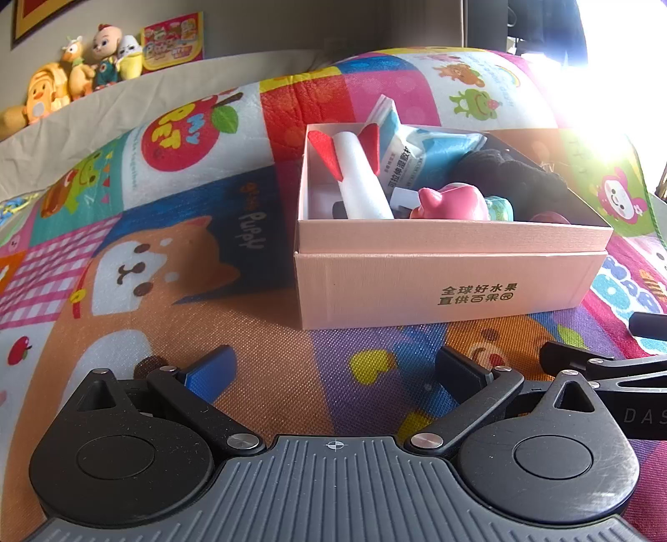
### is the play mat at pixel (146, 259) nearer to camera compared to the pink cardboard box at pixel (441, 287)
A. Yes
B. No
B

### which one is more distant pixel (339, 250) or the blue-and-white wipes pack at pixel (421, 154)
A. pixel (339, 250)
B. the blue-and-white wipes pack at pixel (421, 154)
B

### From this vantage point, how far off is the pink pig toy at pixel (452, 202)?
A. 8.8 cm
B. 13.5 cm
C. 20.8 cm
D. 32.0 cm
B

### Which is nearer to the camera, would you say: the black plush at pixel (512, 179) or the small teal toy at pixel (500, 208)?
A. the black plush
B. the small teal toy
B

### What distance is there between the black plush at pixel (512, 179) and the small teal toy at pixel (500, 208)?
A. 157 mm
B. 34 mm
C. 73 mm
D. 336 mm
C

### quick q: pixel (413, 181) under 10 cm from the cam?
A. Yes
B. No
B

